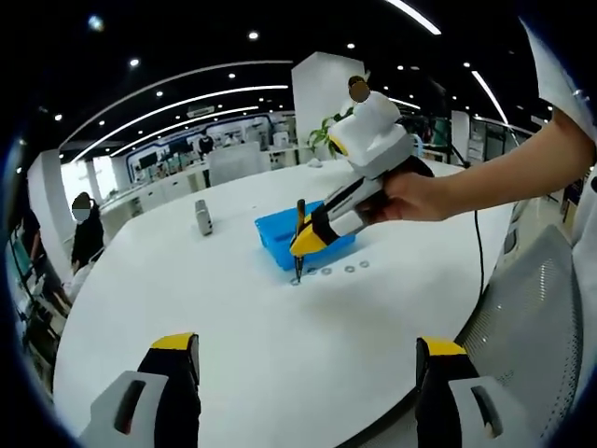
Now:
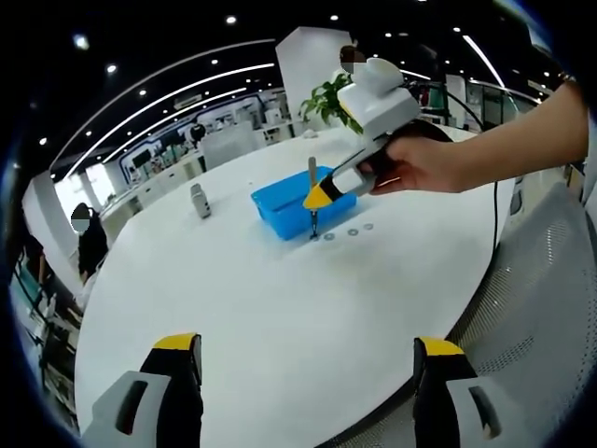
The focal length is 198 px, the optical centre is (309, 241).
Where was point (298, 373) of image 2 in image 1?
[288, 396]
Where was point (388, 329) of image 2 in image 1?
[375, 362]
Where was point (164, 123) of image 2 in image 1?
[175, 129]
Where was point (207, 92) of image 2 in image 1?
[220, 105]
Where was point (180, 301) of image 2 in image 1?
[176, 314]
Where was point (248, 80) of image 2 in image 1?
[261, 99]
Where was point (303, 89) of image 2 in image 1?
[312, 115]
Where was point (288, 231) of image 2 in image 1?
[288, 262]
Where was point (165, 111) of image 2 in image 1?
[178, 117]
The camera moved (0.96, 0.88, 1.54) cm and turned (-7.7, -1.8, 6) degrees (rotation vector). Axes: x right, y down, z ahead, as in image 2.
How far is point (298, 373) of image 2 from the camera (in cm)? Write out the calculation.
Same point in image 1: (288, 396)
Lens distortion: too large to triangulate
Depth by eye ≈ 15.5 cm
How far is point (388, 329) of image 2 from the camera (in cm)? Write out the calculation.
Same point in image 1: (375, 362)
Lens distortion: too large to triangulate
Depth by eye ≈ 17.1 cm
